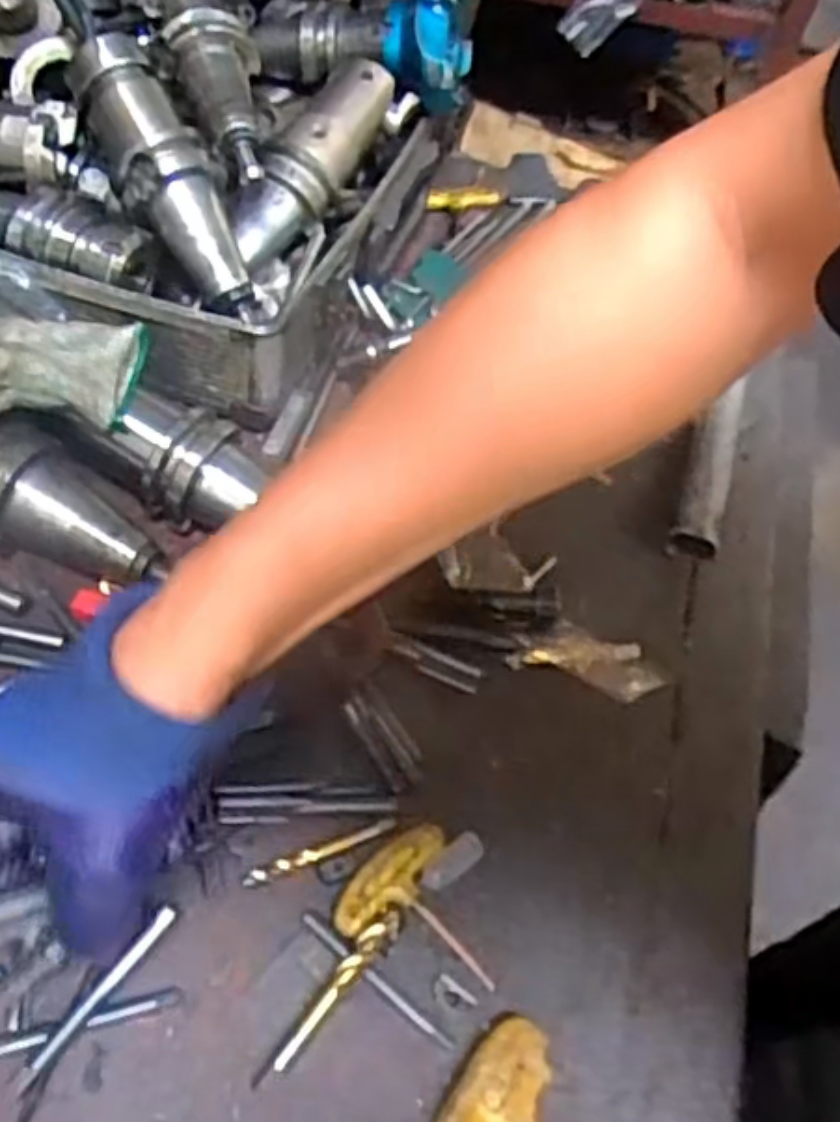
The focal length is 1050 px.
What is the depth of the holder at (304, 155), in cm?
63.6
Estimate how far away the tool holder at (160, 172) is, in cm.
58.9
